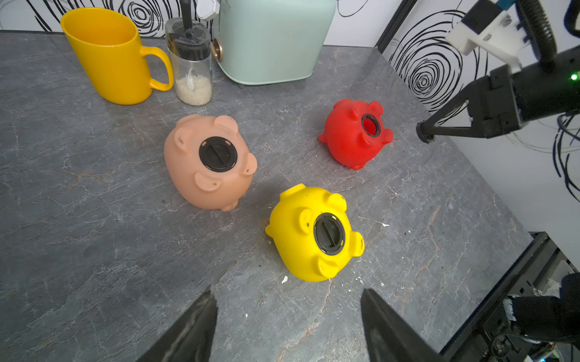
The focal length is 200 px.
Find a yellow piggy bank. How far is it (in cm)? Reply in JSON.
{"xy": [309, 229], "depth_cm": 22.3}
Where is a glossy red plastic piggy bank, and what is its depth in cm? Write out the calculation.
Location: (355, 136)
Opposite edges: (334, 105), (377, 153)
Size in the image = √((377 − 334)² + (153 − 105)²) = 64 px
Physical size ≈ 11.6 cm
Distance = focal length × physical size ÷ size in the image = 200 × 11.6 ÷ 64 = 36.2 cm
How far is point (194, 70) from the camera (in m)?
0.326
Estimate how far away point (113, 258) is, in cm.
24.5
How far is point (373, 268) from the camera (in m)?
0.341
